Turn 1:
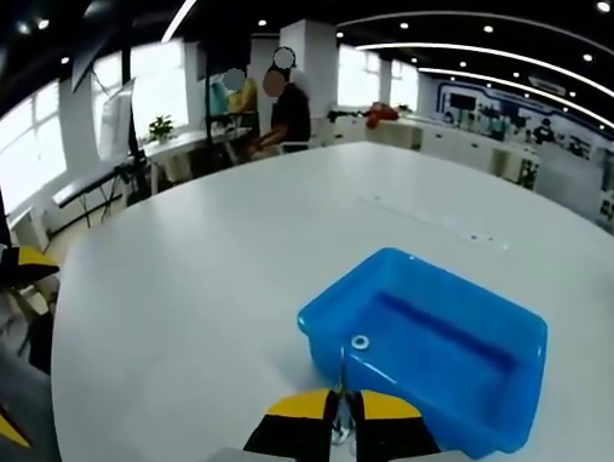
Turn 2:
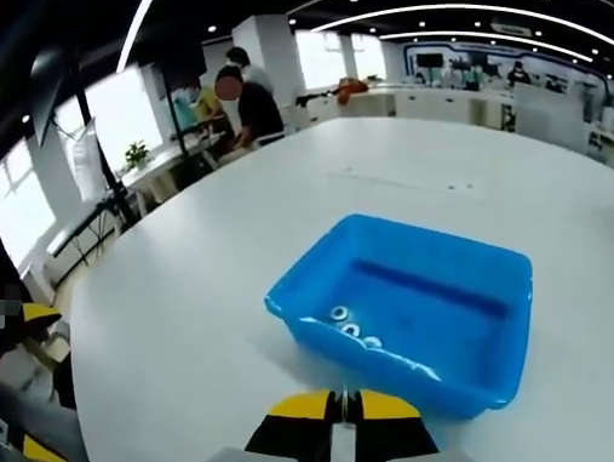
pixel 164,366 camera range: 198 mm
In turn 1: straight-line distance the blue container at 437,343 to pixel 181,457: 227 mm
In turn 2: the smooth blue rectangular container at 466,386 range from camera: 88 mm
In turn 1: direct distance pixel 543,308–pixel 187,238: 510 mm
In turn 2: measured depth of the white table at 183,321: 244 mm
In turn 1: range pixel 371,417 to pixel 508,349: 177 mm
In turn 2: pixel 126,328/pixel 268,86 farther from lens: pixel 268,86
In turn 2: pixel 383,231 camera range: 215 mm
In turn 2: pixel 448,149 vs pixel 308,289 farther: pixel 448,149
